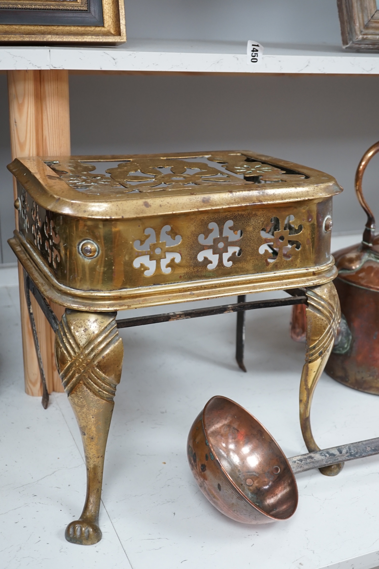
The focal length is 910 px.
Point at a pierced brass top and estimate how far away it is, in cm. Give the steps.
Position in the image: (167, 182)
Edge pixels: (19, 182), (335, 182)
Span in the image = 335 - 19 = 316 px
True span ≈ 35.3 cm
Distance = focal length × true span / span in the image = 910 × 35.3 / 316 = 101.7 cm
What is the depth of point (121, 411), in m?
1.254
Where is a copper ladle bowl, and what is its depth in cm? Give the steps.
Position in the image: (240, 464)
Edge pixels: (203, 409), (279, 519)
Span in the image = √((279 - 203)² + (519 - 409)²) = 134 px
True span ≈ 15.6 cm
Distance = focal length × true span / span in the image = 910 × 15.6 / 134 = 105.9 cm
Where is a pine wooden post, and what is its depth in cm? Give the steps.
Position in the image: (37, 140)
Edge pixels: (37, 395), (40, 71)
Span in the image = √((40 - 37)² + (395 - 71)²) = 324 px
True span ≈ 42.3 cm
Distance = focal length × true span / span in the image = 910 × 42.3 / 324 = 118.8 cm
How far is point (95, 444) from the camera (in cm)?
98.4
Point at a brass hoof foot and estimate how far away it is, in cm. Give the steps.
Position in the image: (83, 532)
Edge pixels: (65, 531), (101, 534)
Span in the image = √((101 - 65)² + (534 - 531)²) = 36 px
True span ≈ 4.0 cm
Distance = focal length × true span / span in the image = 910 × 4.0 / 36 = 101.1 cm
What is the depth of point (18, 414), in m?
1.239
